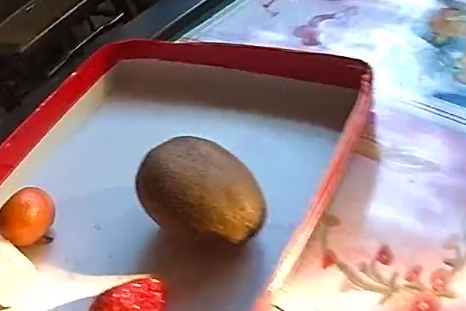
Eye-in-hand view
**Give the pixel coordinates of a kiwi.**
<200, 191>

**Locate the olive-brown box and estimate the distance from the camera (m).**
This photo doesn't show any olive-brown box.

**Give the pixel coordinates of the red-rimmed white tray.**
<313, 208>

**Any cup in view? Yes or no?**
No.

